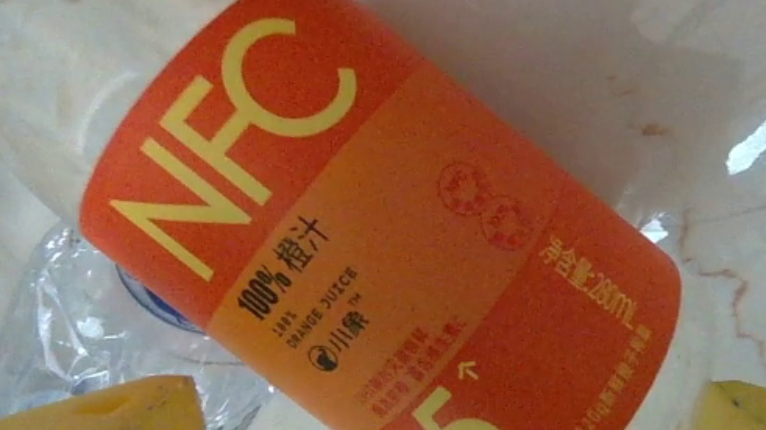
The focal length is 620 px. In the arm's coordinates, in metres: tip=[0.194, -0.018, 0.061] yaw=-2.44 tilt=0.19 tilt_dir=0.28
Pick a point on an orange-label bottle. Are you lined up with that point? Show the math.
Orange-label bottle: at (303, 186)
Spot straight below the gripper: (449, 406)
Gap right in the picture ~ -0.018 m
Gap up in the picture ~ 0.038 m
Picture right, in the arm's axes = (cos(yaw), sin(yaw)) = (cos(-2.44), sin(-2.44)) = (-0.764, -0.645)
Picture up, in the arm's axes = (-sin(yaw), cos(yaw)) = (0.645, -0.764)
Move = gap right * picture right + gap up * picture up = -0.018 * (-0.764, -0.645) + 0.038 * (0.645, -0.764) = (0.038, -0.017) m
New position = tip + move = (0.194, -0.018) + (0.038, -0.017) = (0.232, -0.035) m
Length of the move = sqrt(0.038**2 + (-0.017)**2) = 0.042 m
Lined up (within 0.02 m)? 0.042 >= 0.02, so no
